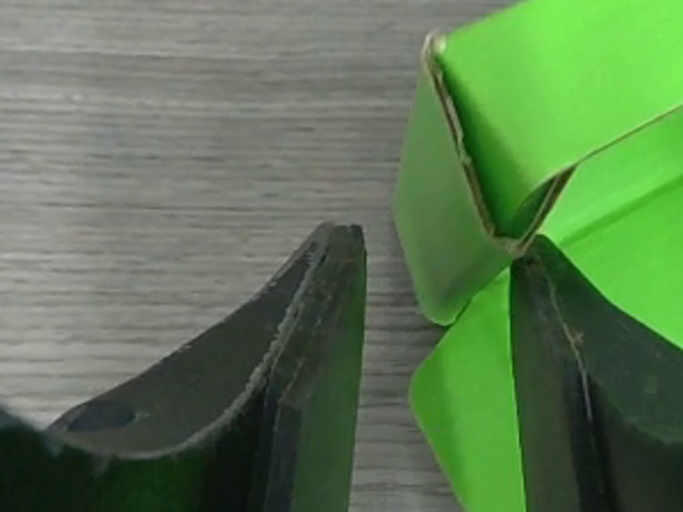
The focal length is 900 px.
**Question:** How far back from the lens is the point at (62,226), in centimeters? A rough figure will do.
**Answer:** The depth is 19 centimeters.

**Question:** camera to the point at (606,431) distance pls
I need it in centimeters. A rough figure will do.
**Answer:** Somewhere near 7 centimeters.

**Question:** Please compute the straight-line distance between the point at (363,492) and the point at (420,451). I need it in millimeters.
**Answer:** ~14 millimeters

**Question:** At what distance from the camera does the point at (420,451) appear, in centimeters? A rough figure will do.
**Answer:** About 19 centimeters.

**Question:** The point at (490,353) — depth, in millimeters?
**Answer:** That's 179 millimeters.

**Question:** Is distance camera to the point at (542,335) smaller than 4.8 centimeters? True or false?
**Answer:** false

